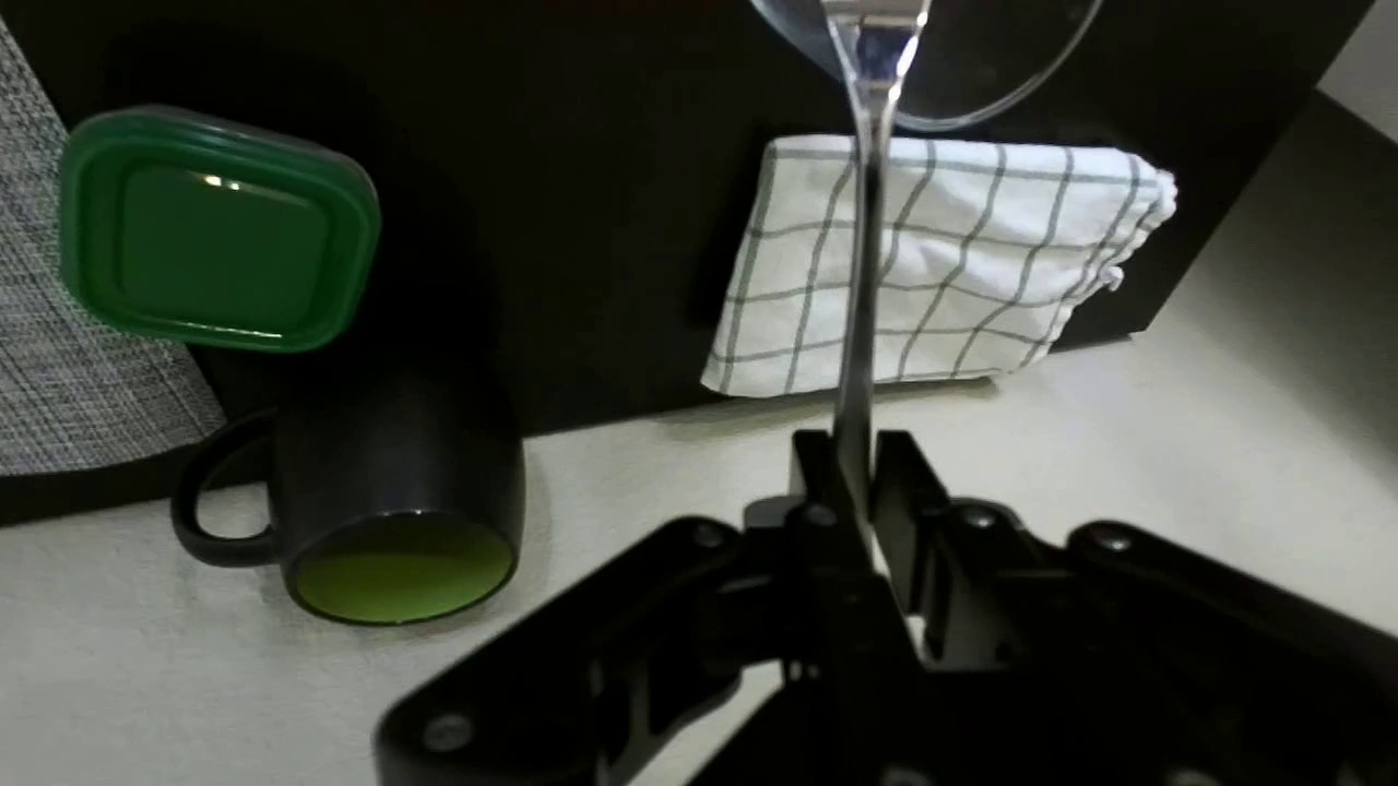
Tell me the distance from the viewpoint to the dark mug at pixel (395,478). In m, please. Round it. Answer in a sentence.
The dark mug at pixel (395,478) is at a depth of 0.30 metres.
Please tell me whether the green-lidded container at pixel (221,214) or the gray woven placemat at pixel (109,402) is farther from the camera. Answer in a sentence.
Between the green-lidded container at pixel (221,214) and the gray woven placemat at pixel (109,402), the one lying at greater depth is the gray woven placemat.
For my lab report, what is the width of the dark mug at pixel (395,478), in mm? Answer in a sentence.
The breadth of the dark mug at pixel (395,478) is about 139 millimetres.
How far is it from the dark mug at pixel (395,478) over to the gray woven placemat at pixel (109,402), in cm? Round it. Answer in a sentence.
The distance from the dark mug at pixel (395,478) to the gray woven placemat at pixel (109,402) is 14 centimetres.
